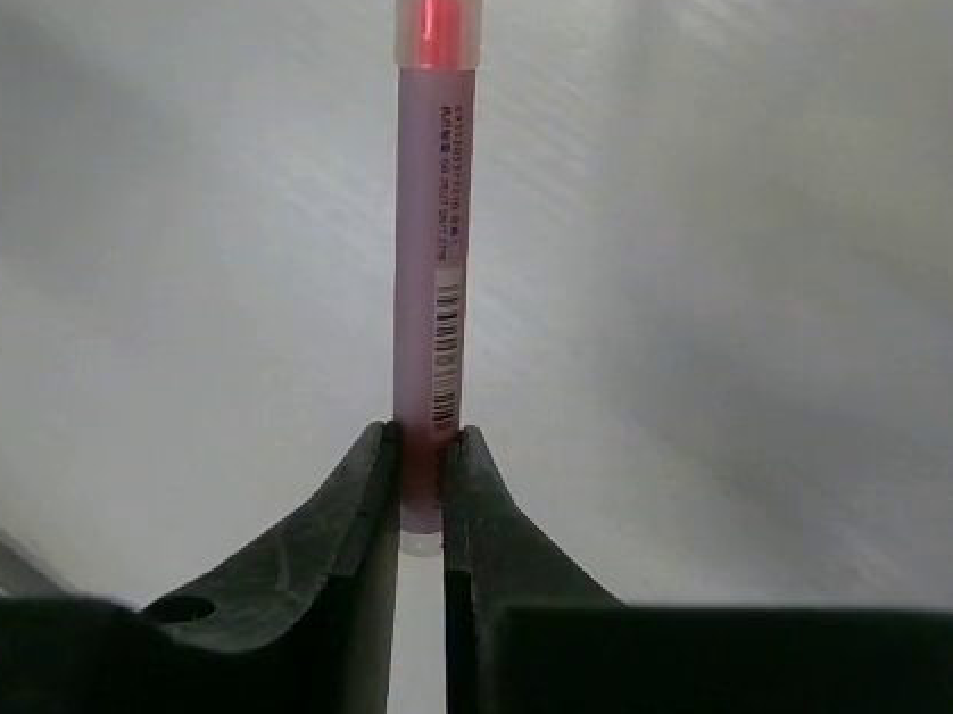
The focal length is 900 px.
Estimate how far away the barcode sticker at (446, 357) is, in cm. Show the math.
Real size: about 2.6 cm
Endpoints: (445, 431), (449, 269)
Size in pixels = sqrt((449 - 445)^2 + (431 - 269)^2) = 162 px
Depth = focal length * real size / size in pixels = 900 * 2.6 / 162 = 14.4 cm
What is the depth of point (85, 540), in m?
0.331
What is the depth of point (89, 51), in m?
0.260
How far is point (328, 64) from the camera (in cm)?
23.5
